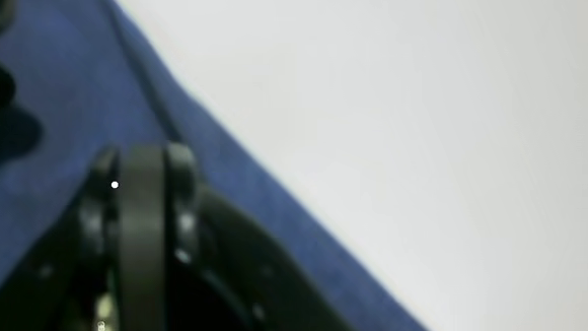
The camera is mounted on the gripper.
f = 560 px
**Question:** From where this photo was taken, how far away is point (x=252, y=295), in mm? Leave out the unit.
**Answer:** 76

**Question:** Order point (x=295, y=193) and point (x=58, y=295) by distance to the camera: which is closest?
**Answer:** point (x=58, y=295)

**Question:** How far away does point (x=519, y=52) sit from the point where this was shot, in mm? Leave out the unit.
**Answer:** 248

